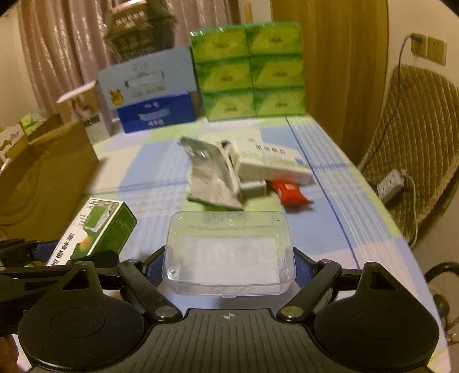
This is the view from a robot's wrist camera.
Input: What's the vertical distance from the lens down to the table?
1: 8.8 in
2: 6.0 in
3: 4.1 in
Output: 1: 8.8 in
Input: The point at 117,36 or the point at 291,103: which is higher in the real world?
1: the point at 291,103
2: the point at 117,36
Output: 2: the point at 117,36
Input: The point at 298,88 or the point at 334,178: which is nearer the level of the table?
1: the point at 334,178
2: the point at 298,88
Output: 1: the point at 334,178
